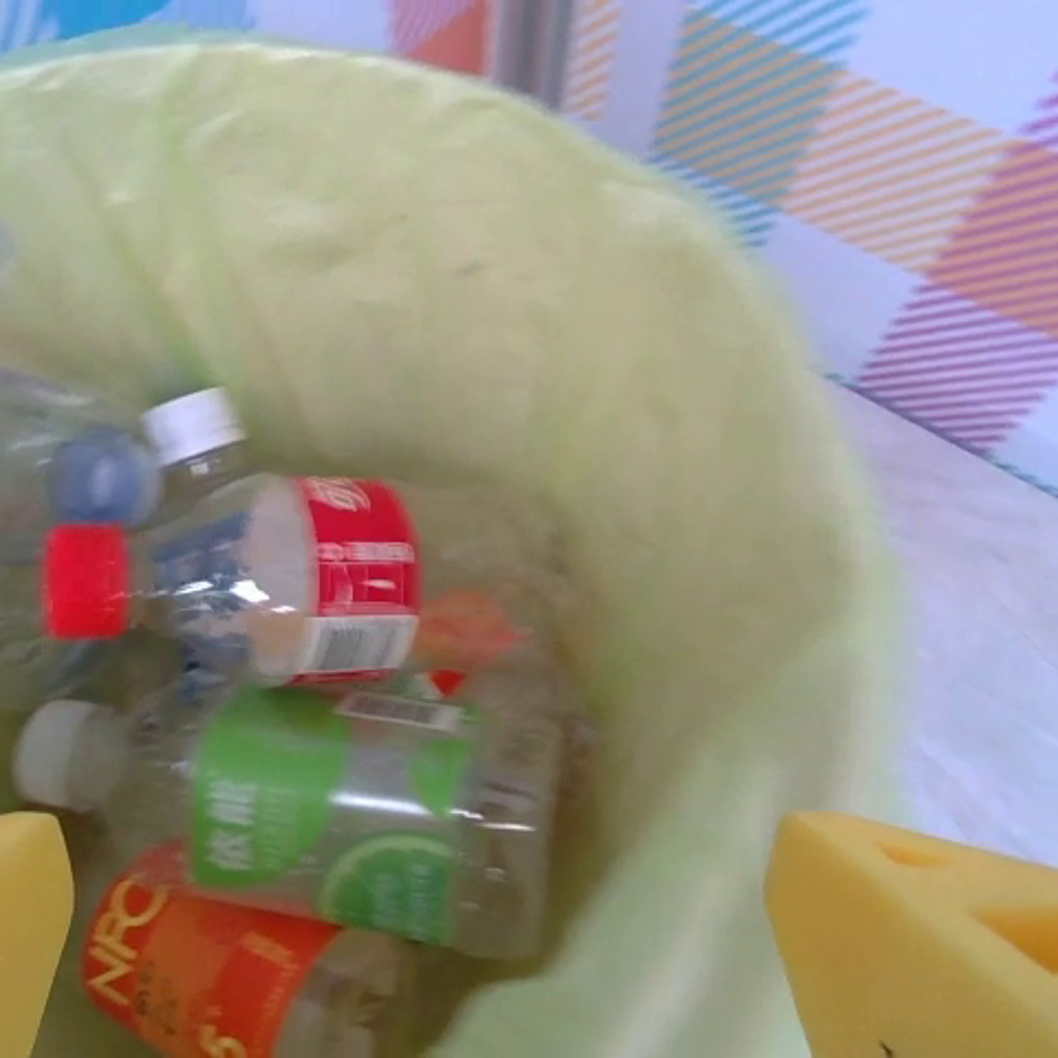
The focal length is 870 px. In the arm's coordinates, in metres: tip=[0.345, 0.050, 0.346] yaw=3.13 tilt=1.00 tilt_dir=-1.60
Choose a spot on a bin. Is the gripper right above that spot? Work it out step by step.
Bin: at (644, 331)
Going straight down, the gripper lands at: (401, 982)
Offset right in the image ≈ 0.058 m
Offset up in the image ≈ 0.130 m
Image right, in the arm's axes = (cos(yaw), sin(yaw)) = (cos(3.13), sin(3.13)) = (-1.000, 0.012)
Image up, in the arm's axes = (-sin(yaw), cos(yaw)) = (-0.012, -1.000)
Move = offset right × image right + offset up × image up = 0.058 × (-1.000, 0.012) + 0.130 × (-0.012, -1.000) = (-0.060, -0.129) m
New position = tip + move = (0.345, 0.050) + (-0.060, -0.129) = (0.285, -0.079) m
Length of the move = √((-0.060)² + (-0.129)²) = 0.142 m
Lined up (within 0.02 m)? 0.142 ≥ 0.02, so no
